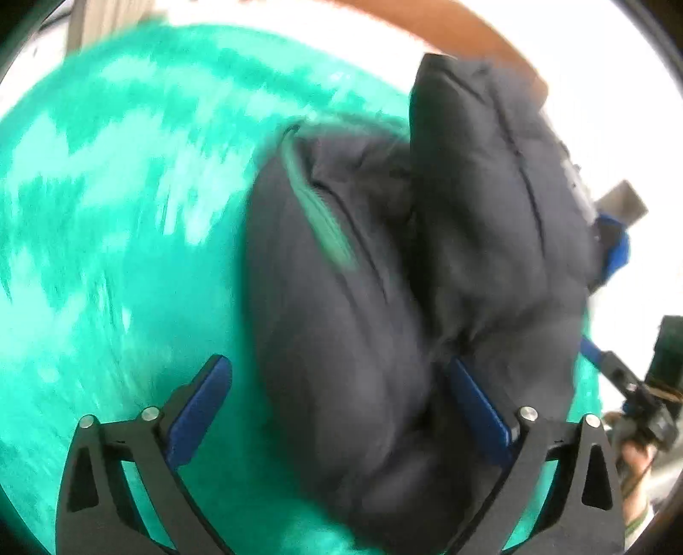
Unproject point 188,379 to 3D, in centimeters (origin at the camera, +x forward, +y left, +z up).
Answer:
(12.1, 8.2, -5.2)

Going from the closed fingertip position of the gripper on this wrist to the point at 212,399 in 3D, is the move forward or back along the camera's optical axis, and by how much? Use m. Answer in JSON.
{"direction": "back", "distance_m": 0.045}

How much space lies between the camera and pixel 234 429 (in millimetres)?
121

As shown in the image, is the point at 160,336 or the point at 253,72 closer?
the point at 160,336

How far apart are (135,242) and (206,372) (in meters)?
0.105

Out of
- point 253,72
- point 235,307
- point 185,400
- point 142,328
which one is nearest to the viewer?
point 185,400

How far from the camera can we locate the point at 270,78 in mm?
273

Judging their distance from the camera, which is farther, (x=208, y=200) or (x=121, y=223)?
(x=208, y=200)

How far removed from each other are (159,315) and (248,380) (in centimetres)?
6.3

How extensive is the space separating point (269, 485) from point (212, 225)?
0.167 metres

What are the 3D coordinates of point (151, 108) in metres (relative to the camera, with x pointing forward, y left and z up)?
(0.168, 0.188, 0.175)

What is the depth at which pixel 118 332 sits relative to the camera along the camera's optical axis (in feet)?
0.351

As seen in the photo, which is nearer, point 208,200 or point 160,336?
point 160,336

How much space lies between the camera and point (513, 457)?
50 mm

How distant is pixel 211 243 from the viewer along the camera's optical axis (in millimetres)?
156

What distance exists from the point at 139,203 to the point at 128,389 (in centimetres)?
11.9

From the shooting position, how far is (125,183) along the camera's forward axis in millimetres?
134

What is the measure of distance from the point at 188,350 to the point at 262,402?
51 mm

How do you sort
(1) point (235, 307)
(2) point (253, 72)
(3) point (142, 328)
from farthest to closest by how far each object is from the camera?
(2) point (253, 72)
(1) point (235, 307)
(3) point (142, 328)

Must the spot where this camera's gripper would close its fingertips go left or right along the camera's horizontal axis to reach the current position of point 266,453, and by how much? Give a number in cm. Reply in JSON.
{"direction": "left", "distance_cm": 4.1}

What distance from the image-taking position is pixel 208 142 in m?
0.183

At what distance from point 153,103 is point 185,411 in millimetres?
288

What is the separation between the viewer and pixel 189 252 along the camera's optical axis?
146 mm

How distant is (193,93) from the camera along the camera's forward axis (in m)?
0.201

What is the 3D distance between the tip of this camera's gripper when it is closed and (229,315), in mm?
68

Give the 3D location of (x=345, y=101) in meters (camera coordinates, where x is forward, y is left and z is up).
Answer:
(0.322, -0.010, 0.269)

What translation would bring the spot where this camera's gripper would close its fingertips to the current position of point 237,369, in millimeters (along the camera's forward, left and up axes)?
(5, 57, -13)
